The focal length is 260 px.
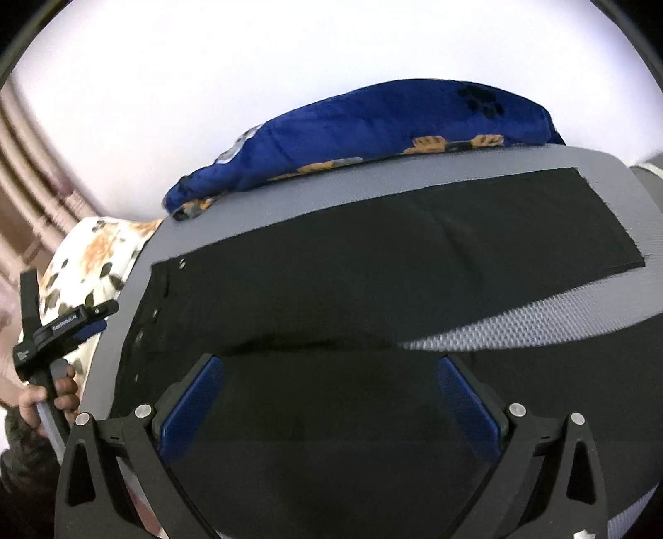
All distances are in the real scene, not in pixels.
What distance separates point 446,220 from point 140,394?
45.6 centimetres

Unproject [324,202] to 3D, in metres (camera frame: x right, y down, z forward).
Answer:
(-0.008, -0.116, 0.360)

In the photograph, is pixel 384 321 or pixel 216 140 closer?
pixel 384 321

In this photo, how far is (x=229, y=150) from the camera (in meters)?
0.42

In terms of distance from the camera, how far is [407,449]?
0.505 feet

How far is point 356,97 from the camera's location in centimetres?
31.3

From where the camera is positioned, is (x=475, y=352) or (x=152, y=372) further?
(x=152, y=372)

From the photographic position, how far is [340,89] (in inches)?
14.38

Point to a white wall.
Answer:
[290,50]

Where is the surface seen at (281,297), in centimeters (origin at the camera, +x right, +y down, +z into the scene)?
(-5.3, 1.7, 27.5)

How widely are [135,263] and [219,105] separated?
447 mm

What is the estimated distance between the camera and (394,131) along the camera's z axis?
0.32 metres

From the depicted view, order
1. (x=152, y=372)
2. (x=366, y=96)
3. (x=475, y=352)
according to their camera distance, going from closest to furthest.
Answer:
(x=475, y=352) → (x=152, y=372) → (x=366, y=96)

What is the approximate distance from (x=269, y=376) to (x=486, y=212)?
0.29 metres

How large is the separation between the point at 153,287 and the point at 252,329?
0.27m

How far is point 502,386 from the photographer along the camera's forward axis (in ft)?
0.50

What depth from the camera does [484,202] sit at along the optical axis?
10.13 inches

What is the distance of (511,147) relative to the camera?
0.30 meters
